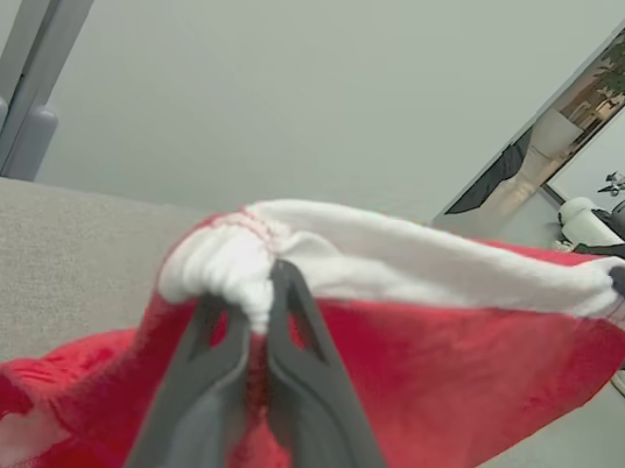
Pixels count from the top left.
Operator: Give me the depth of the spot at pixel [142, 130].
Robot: Looks like 87.6 centimetres.
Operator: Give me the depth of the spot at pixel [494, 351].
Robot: Looks like 16.5 centimetres.
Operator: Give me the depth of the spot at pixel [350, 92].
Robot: Looks like 103.7 centimetres.
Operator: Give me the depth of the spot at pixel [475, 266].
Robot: Looks like 14.8 centimetres.
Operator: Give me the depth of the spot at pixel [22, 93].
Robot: Looks like 73.9 centimetres.
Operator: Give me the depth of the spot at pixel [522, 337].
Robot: Looks like 17.0 centimetres.
